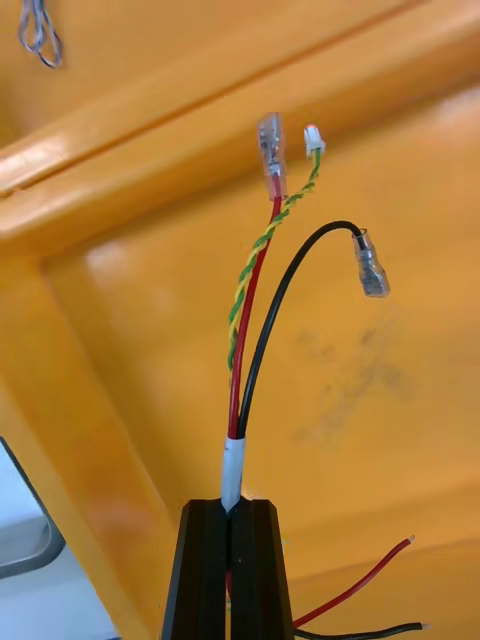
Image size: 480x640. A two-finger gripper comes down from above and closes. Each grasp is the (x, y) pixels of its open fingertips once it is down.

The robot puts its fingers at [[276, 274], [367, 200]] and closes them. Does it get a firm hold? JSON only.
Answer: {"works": true}

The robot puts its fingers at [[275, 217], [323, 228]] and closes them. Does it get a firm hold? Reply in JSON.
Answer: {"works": false, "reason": "misses"}

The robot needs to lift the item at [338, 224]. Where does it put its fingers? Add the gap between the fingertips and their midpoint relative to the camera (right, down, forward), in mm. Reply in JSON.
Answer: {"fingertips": [[304, 215], [333, 258]], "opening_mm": 26, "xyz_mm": [44, -41, 197]}

